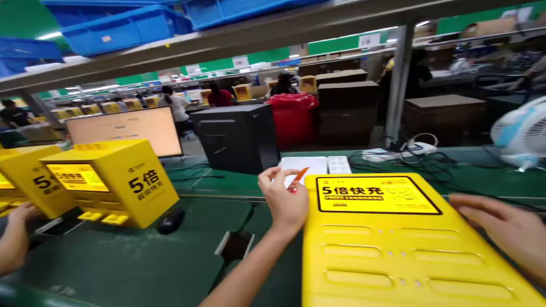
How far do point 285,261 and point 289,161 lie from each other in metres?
0.671

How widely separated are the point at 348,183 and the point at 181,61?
116.6cm

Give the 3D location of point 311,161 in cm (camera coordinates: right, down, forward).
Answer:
(17.1, 4.3, 94.3)

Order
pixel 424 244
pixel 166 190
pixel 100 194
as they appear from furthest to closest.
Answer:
pixel 166 190, pixel 100 194, pixel 424 244

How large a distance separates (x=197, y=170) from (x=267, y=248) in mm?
763

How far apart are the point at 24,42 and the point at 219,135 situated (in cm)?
100.2

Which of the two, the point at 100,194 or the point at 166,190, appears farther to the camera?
the point at 166,190

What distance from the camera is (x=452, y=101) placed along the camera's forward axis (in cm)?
215.0

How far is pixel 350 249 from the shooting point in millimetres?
292

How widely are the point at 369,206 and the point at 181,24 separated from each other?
81.3 cm

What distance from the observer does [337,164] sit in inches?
33.35

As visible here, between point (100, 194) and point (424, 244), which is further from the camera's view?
point (100, 194)

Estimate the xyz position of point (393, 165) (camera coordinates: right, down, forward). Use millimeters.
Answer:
(461, 60, 823)

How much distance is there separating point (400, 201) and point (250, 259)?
27.6 centimetres

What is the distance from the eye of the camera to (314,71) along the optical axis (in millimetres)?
3819

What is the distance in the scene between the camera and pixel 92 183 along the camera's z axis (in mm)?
544

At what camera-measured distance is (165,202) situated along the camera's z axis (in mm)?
690

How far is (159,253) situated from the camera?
0.519 metres

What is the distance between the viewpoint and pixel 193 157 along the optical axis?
118.7 cm

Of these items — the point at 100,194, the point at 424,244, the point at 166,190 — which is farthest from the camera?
the point at 166,190

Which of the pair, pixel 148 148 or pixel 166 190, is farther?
pixel 166 190

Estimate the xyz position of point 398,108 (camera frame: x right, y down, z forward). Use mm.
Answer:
(505, -246, 859)

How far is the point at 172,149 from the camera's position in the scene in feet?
3.130
